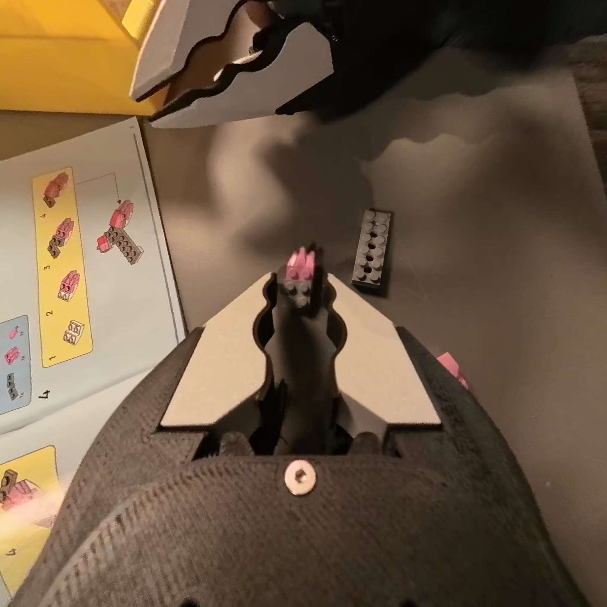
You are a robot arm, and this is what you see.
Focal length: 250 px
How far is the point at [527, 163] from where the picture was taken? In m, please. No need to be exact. The point at [527, 163] sits about 0.17 m away.
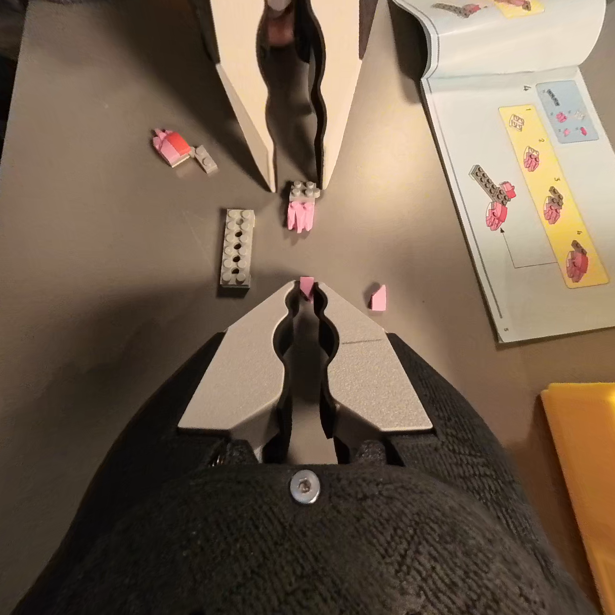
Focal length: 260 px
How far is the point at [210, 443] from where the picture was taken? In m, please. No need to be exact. The point at [210, 443] sits about 0.06 m away.
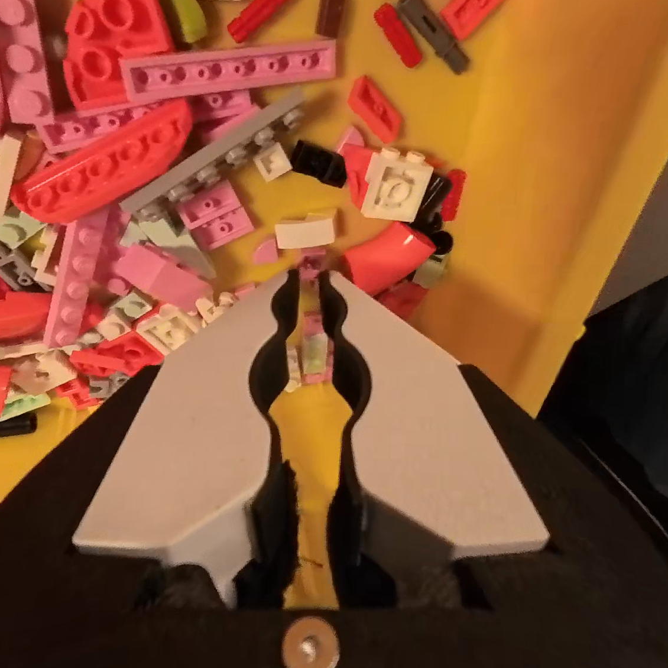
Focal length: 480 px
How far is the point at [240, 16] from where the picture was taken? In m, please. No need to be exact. The point at [240, 16] sits about 0.10 m away.
